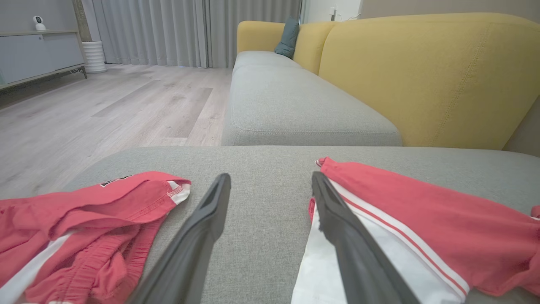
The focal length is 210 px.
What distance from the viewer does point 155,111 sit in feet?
5.063

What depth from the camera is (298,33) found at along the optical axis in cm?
203.8

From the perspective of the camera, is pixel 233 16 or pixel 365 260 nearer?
pixel 365 260

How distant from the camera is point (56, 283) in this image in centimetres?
13.6

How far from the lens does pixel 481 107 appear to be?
53.6cm

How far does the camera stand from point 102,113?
143.9 cm

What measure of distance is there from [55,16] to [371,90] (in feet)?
10.986

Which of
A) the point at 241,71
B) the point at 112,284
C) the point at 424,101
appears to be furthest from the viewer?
the point at 241,71

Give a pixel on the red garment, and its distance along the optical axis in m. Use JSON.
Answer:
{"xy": [422, 227], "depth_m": 0.193}

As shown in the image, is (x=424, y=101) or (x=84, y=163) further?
(x=84, y=163)

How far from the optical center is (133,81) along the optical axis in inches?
90.79

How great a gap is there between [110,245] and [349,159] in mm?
355

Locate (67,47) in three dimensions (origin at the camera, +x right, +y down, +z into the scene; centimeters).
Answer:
(-205.9, -116.4, 197.6)

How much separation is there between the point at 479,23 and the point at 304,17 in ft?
9.727

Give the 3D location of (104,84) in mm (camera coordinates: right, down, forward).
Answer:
(-1746, -816, 2116)

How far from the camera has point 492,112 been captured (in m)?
0.545

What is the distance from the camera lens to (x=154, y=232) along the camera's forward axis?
21.4cm

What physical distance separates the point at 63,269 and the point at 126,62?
4.072 metres
